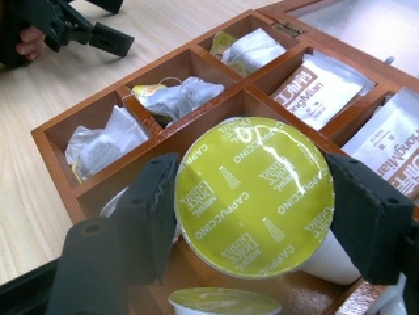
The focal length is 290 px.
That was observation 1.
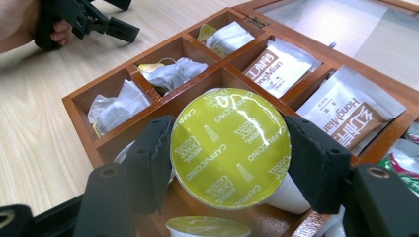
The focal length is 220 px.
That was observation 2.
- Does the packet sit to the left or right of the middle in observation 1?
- right
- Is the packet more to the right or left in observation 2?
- right
